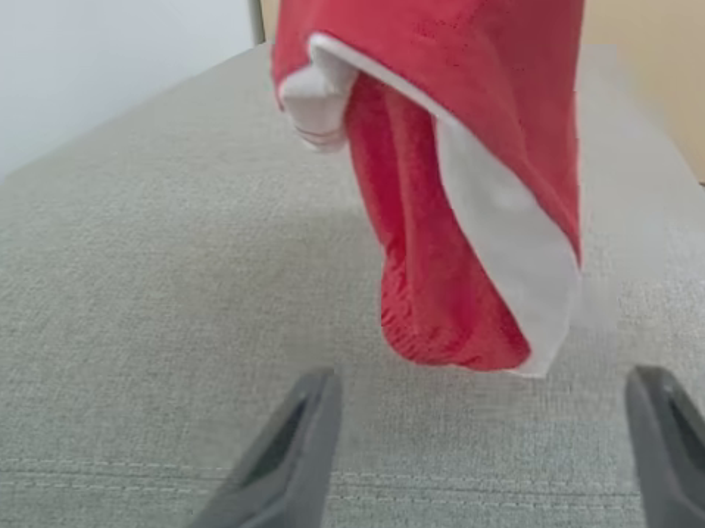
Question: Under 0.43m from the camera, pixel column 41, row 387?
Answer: Yes.

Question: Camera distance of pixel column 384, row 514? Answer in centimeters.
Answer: Approximately 24.8cm.

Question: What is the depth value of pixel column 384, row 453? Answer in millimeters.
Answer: 253mm, roughly.

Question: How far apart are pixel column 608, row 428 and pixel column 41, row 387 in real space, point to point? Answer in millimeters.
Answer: Around 219mm, point to point.

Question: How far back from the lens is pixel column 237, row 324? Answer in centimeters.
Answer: Pixel column 237, row 324 sits about 31.5cm away.

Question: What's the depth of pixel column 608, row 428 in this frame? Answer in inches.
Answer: It's 9.5in away.

